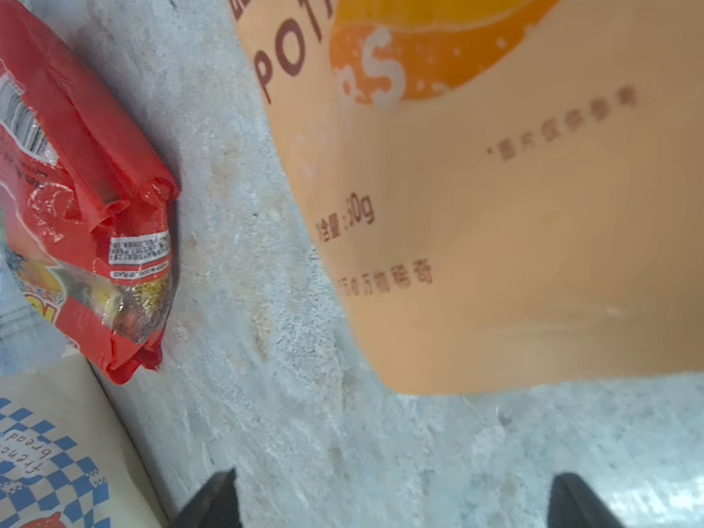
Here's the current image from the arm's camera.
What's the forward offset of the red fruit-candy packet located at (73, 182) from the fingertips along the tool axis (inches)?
5.3
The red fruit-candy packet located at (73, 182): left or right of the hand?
left
